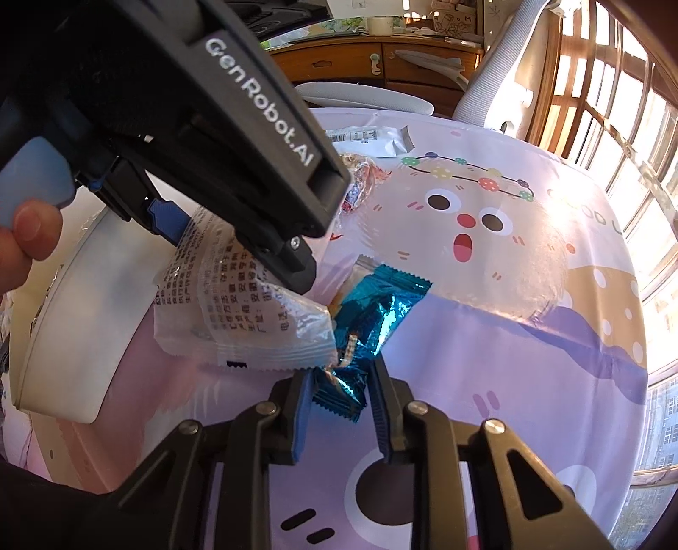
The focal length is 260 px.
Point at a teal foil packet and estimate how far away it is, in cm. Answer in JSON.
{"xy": [375, 298], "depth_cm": 11.1}
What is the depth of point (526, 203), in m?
0.175
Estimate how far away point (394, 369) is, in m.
0.129
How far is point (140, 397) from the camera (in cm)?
13.5
